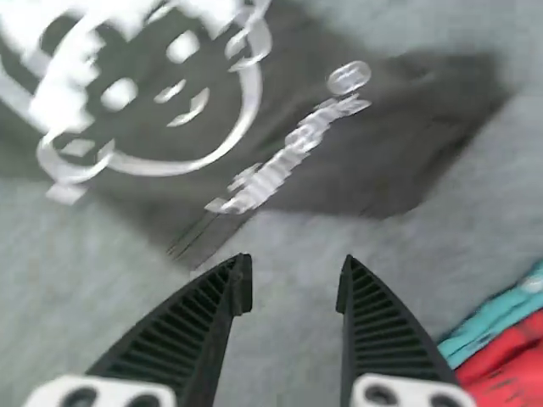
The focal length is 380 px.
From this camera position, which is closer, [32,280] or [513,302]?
[32,280]

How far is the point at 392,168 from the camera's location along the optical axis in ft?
0.745

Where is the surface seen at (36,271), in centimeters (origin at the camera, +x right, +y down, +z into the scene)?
(-13.3, 3.7, 21.0)

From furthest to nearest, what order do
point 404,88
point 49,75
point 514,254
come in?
point 514,254 → point 404,88 → point 49,75

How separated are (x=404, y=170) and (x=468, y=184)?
4.3 cm

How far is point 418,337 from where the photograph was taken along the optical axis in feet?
0.300

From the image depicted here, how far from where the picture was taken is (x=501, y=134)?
233 millimetres

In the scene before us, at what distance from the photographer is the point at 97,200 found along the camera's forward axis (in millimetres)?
207

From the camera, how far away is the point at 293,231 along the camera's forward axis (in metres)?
0.226

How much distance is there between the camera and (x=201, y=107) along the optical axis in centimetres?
20.5

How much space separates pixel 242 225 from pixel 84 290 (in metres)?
0.095

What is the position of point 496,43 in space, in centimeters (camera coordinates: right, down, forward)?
(12.6, -9.3, 22.2)

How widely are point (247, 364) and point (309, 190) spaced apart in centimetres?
11.7

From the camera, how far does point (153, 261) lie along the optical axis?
0.218 metres

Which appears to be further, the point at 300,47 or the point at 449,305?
the point at 449,305

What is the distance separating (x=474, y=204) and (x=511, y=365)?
0.095 m

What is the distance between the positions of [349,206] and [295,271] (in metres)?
0.051

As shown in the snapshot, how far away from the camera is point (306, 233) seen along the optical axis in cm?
22.8

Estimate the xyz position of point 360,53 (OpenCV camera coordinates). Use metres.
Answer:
(0.045, -0.083, 0.212)

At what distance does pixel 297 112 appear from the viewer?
213 mm

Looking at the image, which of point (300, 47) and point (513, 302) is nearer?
point (300, 47)

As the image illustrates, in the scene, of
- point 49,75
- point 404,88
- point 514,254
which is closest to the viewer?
point 49,75

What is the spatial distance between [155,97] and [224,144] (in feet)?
0.139
